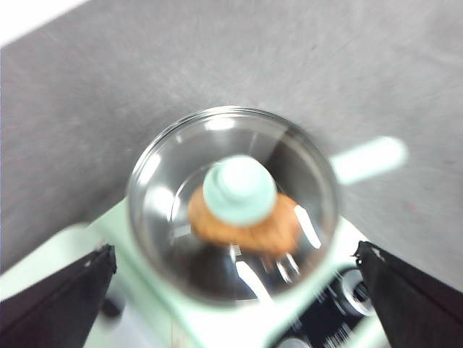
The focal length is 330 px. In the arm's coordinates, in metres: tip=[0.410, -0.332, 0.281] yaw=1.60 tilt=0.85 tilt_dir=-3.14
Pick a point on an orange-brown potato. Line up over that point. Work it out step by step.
Orange-brown potato: pixel (282, 232)
Where the gripper would land: (235, 295)
Gap right in the picture ≈ 0.034 m
Gap up in the picture ≈ 0.043 m
Picture right, in the arm's axes = (cos(yaw), sin(yaw)) = (cos(1.60), sin(1.60)) = (-0.029, 1.000)
Picture up, in the arm's axes = (-sin(yaw), cos(yaw)) = (-1.000, -0.029)
Move = gap right × picture right + gap up × picture up = 0.034 × (-0.029, 1.000) + 0.043 × (-1.000, -0.029) = (-0.044, 0.033) m
Goal = tip + move = (0.410, -0.332) + (-0.044, 0.033) = (0.366, -0.299) m
Length of the move = √((-0.044)² + 0.033²) = 0.055 m
Lined up already (within 0.02 m)? 0.055 ≥ 0.02, so no
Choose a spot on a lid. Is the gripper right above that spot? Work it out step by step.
Lid: pixel (167, 188)
Where the gripper would land: (235, 295)
Gap right in the picture ≈ -0.054 m
Gap up in the picture ≈ 0.081 m
Picture right, in the arm's axes = (cos(yaw), sin(yaw)) = (cos(1.60), sin(1.60)) = (-0.029, 1.000)
Picture up, in the arm's axes = (-sin(yaw), cos(yaw)) = (-1.000, -0.029)
Move = gap right × picture right + gap up × picture up = -0.054 × (-0.029, 1.000) + 0.081 × (-1.000, -0.029) = (-0.079, -0.056) m
Goal = tip + move = (0.410, -0.332) + (-0.079, -0.056) = (0.331, -0.388) m
Length of the move = √((-0.079)² + (-0.056)²) = 0.097 m
Lined up (within 0.02 m)? 0.097 ≥ 0.02, so no
